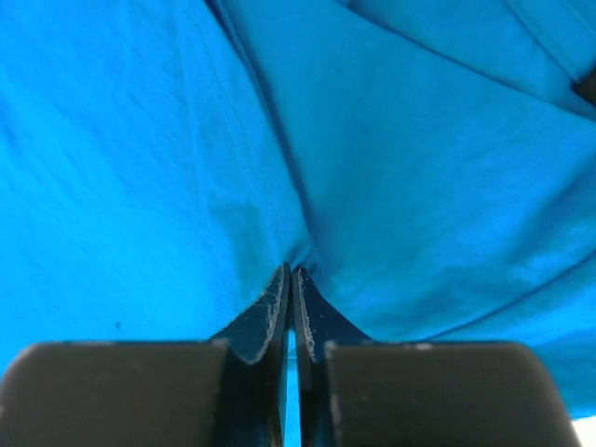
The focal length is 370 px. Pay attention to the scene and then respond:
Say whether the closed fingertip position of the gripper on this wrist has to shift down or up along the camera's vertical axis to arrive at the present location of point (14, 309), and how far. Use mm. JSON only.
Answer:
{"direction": "down", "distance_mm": 40}

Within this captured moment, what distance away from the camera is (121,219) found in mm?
187

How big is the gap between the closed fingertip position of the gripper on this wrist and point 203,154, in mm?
62

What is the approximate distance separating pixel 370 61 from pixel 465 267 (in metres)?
0.08

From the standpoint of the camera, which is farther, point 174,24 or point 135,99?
point 135,99

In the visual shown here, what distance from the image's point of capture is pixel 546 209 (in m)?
0.12

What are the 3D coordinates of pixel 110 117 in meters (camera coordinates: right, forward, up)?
(-0.084, 0.162, 0.048)

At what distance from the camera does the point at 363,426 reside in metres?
0.03

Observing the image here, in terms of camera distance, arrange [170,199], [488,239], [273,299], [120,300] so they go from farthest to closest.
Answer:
1. [120,300]
2. [170,199]
3. [488,239]
4. [273,299]

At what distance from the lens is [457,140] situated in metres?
0.12

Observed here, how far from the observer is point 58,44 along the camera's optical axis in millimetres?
155

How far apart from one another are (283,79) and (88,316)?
19.9 cm

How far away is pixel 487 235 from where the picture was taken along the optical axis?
129 mm

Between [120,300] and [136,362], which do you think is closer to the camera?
[136,362]

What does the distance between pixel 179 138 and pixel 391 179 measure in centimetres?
9.0

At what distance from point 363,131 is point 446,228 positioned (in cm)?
4.7

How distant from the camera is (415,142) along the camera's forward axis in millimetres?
123

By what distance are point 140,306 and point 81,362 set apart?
19.5 centimetres

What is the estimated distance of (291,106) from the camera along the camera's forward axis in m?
0.13

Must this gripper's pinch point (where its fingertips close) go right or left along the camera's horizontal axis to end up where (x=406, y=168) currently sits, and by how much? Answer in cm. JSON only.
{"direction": "right", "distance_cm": 4.1}

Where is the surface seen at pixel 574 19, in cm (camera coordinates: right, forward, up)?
(7.4, 9.7, 5.5)

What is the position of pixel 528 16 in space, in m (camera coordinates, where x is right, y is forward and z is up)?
(0.064, 0.099, 0.057)

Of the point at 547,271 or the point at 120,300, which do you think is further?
the point at 120,300

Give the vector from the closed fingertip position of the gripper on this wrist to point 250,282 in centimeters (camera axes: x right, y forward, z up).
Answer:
(-2.0, 2.3, -0.7)

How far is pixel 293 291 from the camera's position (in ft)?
0.38

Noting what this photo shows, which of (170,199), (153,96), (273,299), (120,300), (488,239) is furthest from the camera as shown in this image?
(120,300)

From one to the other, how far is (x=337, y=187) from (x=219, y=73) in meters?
0.06
